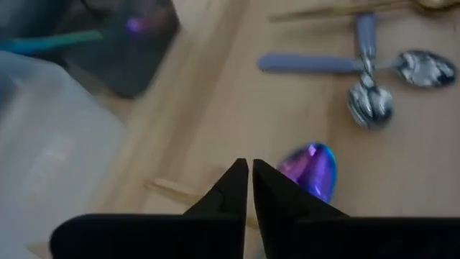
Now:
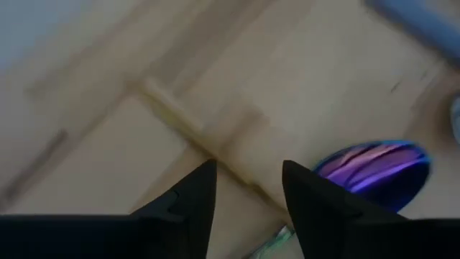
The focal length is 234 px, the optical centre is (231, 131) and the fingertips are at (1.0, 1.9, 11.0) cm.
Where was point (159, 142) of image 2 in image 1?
[171, 212]
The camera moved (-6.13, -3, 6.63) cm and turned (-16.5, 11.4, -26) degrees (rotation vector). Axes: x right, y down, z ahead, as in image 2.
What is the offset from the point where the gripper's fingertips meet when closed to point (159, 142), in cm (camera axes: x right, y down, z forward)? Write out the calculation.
In image 1: (171, 212)
Lens distortion: small
Corrected for the turn = (171, 212) rotated by (16.5, -11.4, 26) degrees = (106, 101)
Shift in x = 106 - 159 = -53 px
Pixels from centre = 106 - 231 = -125 px
Depth = (focal length * move right - pixels from centre * move ahead) / shift = (234 * (-6.13) - (-125) * 6.63) / (-53) = (-1434.42 - (-828.75)) / (-53) = -605.67 / (-53) = 11.4 cm
Right of the camera = (x - centre x) * depth / focal length = (159 - 231) * 11.4 / 234 = -3.5 cm
Down from the camera = (y - centre y) * depth / focal length = (142 - 131) * 11.4 / 234 = 0.5 cm
Offset = (right, down, depth) - fingertips = (-3.5, 0.5, 11.4) - (1.0, 1.9, 11.0) = (-4.5, -1.4, 0.4) cm
Between the fingers? maybe
